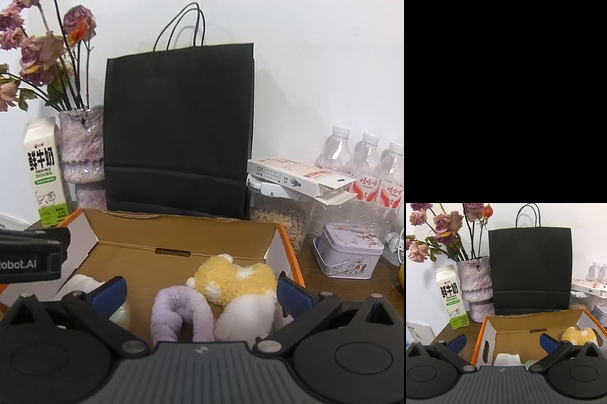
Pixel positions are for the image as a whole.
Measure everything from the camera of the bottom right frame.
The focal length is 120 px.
By how much does the camera's distance to the counter at (469,329) exceed its distance to the open cardboard box at (534,339), in centimetres? Use a full sentence.
Relative to the camera, the counter at (469,329) is deeper than the open cardboard box at (534,339) by 7.1 cm.
Is the white tissue wad at (507,359) less than 40 cm from the camera? Return a boolean.
True
Given the point at (576,292) and the point at (478,310), return the one farther from the camera. Use a full sentence.
Out of the point at (576,292) and the point at (478,310), the one further from the camera is the point at (478,310).
